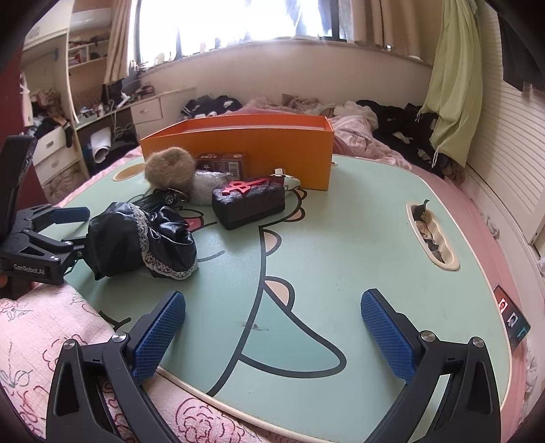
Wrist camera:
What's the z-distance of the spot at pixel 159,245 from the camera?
It's roughly 4.7 inches from the lens.
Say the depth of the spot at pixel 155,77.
I'd estimate 52.7 inches.
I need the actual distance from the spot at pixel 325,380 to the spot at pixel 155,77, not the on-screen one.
I'd say 89.4 inches.
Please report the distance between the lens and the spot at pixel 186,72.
That's 49.9 inches.
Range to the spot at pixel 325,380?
About 3.0 inches.
